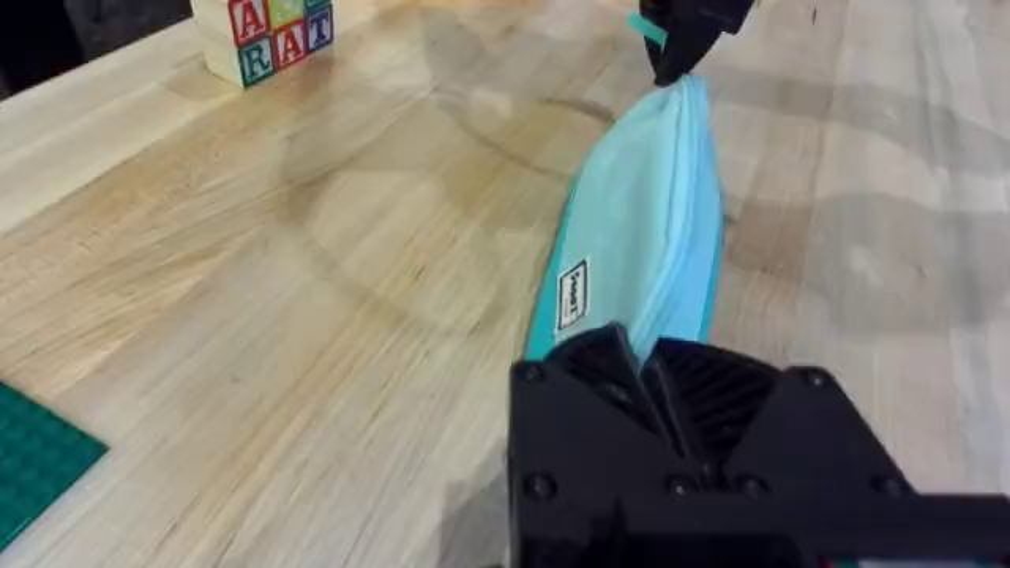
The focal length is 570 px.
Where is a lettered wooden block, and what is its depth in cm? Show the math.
Position in the image: (261, 33)
Edge pixels: (202, 43), (330, 43)
Apparent span = 330 - 202 = 128 px
True span: about 8.9 cm
Depth = focal length * true span / apparent span = 570 * 8.9 / 128 = 39.6 cm
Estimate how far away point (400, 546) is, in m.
0.215
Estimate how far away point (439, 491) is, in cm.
23.0
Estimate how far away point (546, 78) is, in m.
0.441
